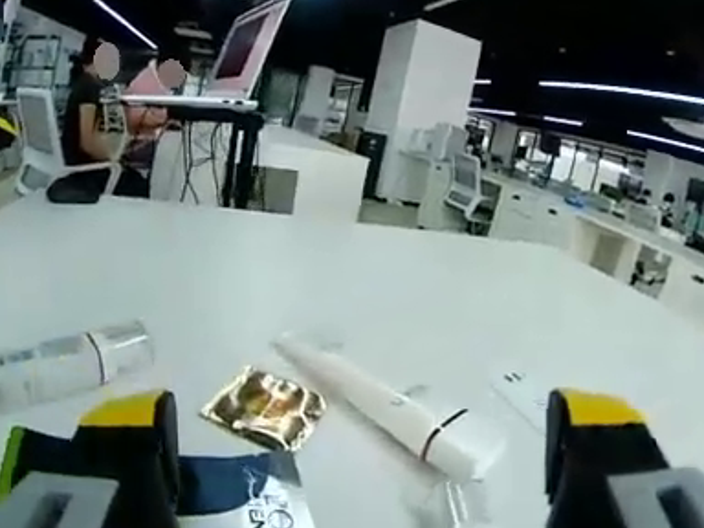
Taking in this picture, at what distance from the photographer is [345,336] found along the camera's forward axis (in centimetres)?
33.9

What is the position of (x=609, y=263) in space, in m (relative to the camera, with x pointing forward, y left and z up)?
(2.564, -2.024, -0.035)

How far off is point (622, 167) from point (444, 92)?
2772mm

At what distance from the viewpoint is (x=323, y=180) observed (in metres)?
2.096

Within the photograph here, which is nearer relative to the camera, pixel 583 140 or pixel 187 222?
pixel 187 222

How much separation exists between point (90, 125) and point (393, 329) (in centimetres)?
176.1

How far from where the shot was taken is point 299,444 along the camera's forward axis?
20.8cm

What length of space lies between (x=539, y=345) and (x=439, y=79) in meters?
4.707

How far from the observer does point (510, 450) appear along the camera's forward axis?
0.744 feet

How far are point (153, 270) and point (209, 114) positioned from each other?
50.9 cm

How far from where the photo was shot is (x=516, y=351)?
36.6 centimetres

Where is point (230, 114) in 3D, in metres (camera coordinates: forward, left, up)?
(0.757, 0.265, 0.317)

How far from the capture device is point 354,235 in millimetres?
647

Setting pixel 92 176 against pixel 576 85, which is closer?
pixel 92 176

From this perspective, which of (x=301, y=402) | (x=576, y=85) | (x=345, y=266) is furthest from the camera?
(x=576, y=85)

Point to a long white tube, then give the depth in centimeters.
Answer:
[384, 404], 23.5 centimeters

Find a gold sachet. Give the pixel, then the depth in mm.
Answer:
(263, 406), 232 mm

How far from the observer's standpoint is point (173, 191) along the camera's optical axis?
179.8 centimetres

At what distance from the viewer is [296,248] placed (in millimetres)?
529
